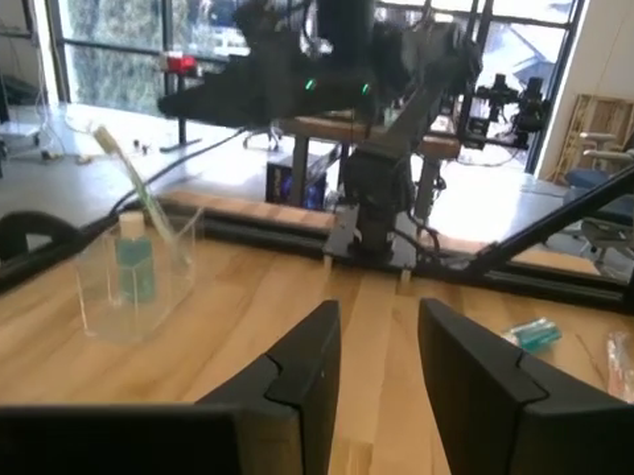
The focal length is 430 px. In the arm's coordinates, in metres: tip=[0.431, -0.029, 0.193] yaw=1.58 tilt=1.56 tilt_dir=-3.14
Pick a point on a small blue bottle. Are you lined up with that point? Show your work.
Small blue bottle: at (135, 252)
Going straight down, the gripper lands: below the picture
Offset right in the picture ~ -0.201 m
Offset up in the picture ~ 0.295 m
Picture right, in the arm's axes = (cos(yaw), sin(yaw)) = (cos(1.58), sin(1.58)) = (-0.009, 1.000)
Picture up, in the arm's axes = (-sin(yaw), cos(yaw)) = (-1.000, -0.009)
Move = offset right * picture right + offset up * picture up = -0.201 * (-0.009, 1.000) + 0.295 * (-1.000, -0.009) = (-0.293, -0.204) m
New position = tip + move = (0.431, -0.029) + (-0.293, -0.204) = (0.138, -0.233) m
Length of the move = sqrt((-0.293)**2 + (-0.204)**2) = 0.357 m
Lined up (within 0.02 m)? 0.357 >= 0.02, so no
